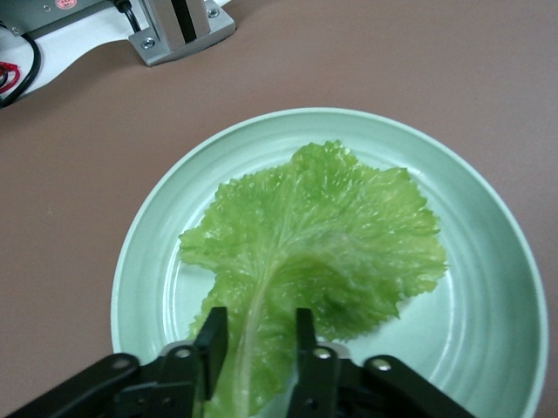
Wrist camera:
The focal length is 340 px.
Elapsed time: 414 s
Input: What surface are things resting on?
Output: A plain brown tabletop
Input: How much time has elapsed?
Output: 414 seconds
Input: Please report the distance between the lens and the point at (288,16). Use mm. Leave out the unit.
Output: 286
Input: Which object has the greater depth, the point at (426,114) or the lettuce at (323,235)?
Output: point at (426,114)
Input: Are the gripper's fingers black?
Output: Yes, the gripper's fingers are black.
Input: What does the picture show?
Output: A black two-fingered gripper reaches over a leaf of lettuce on a pale green plate, with part of some metal equipment at the top left.
